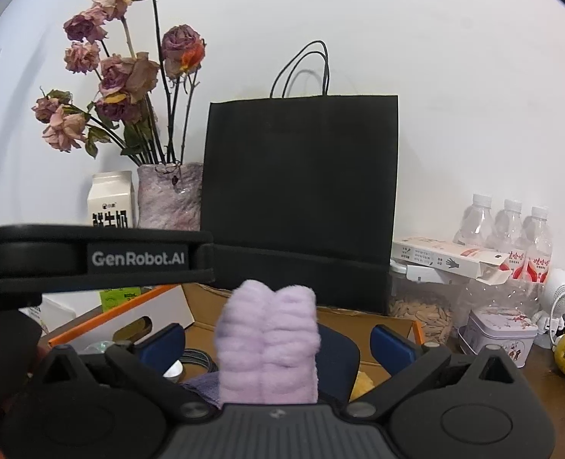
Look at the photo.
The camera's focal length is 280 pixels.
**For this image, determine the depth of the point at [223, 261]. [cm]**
That's 38.1 centimeters.

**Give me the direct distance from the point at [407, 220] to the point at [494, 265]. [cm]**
Straight line: 18.1 centimeters.

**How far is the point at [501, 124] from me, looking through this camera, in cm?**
It's about 34.6 centimeters away.

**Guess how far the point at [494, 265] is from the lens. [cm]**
Roughly 24.8 centimeters.

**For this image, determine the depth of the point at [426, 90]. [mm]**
Its depth is about 376 millimeters.

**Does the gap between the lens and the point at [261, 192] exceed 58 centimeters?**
No.

